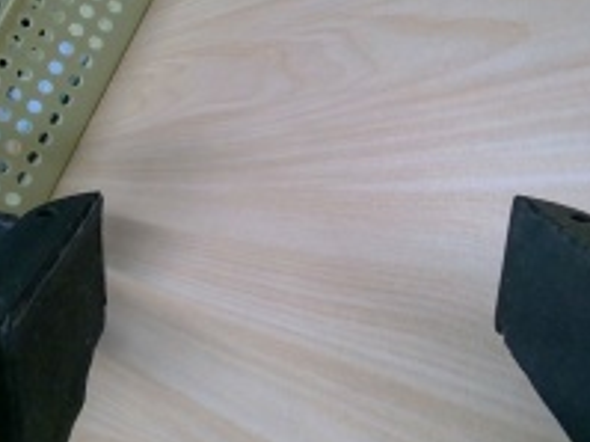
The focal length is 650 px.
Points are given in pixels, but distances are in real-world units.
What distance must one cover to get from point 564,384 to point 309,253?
5.24 inches

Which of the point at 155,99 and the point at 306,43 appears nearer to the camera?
the point at 306,43

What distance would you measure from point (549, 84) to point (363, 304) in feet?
0.251

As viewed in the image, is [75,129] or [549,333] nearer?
[549,333]

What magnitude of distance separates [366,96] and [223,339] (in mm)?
97

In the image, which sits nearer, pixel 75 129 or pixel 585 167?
pixel 585 167

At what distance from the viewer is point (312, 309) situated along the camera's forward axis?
0.648 ft

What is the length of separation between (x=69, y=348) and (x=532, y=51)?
0.152m

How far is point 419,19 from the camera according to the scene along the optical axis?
0.223 m

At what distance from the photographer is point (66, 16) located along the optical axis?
16.16 inches

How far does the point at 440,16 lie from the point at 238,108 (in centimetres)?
10.5

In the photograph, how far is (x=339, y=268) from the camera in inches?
7.76

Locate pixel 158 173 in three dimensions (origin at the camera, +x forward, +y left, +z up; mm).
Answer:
(316, 68, 24)

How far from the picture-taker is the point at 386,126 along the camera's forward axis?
0.210 metres

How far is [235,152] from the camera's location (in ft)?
0.891

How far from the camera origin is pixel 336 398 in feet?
0.577

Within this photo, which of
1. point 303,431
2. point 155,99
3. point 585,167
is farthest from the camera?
point 155,99

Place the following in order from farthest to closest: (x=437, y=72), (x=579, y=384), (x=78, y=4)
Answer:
(x=78, y=4) > (x=437, y=72) > (x=579, y=384)

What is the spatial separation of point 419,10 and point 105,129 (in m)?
0.243

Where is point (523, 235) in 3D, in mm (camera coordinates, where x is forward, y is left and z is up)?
(88, -30, -2)

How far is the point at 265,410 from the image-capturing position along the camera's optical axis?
0.193 m

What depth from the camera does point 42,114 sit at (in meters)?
0.408

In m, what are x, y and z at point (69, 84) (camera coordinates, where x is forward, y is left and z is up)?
(0.417, 0.151, 0.091)
